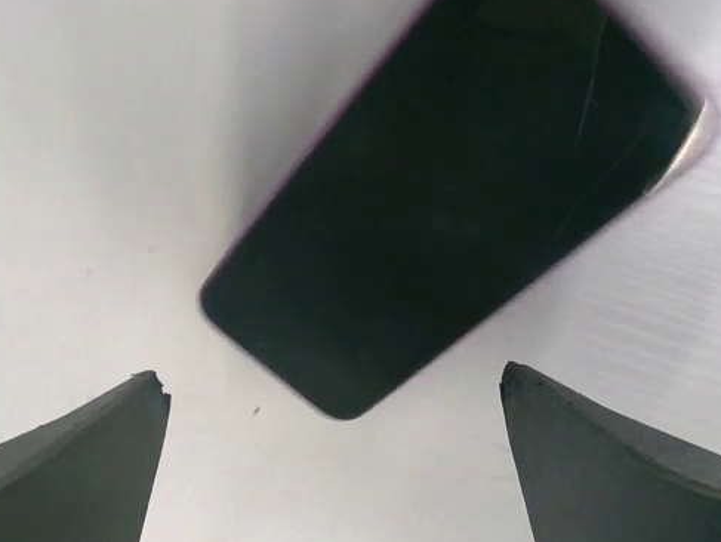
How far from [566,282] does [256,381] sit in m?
0.118

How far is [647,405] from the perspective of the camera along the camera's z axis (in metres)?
0.177

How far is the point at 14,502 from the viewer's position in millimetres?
75

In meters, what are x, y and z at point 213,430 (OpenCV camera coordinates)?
(-0.062, 0.068, 0.239)

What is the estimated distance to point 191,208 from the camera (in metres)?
0.188

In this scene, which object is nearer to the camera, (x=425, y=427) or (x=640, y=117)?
(x=640, y=117)

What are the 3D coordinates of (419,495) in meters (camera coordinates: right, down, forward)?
(0.023, 0.089, 0.224)

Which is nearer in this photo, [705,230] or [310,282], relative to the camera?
[705,230]

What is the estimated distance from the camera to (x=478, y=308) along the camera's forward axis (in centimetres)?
17.5

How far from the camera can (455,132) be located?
15.2cm

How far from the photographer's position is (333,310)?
7.46 inches

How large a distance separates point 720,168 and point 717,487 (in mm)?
98

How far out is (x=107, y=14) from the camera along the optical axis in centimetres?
16.5

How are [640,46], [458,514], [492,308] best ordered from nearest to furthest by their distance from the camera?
[640,46], [492,308], [458,514]

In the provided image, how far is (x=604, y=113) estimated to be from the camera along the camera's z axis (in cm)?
14.0

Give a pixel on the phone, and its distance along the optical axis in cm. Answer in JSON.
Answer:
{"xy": [456, 182], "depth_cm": 15.8}

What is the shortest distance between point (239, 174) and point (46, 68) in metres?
0.069

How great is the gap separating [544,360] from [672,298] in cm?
4.0
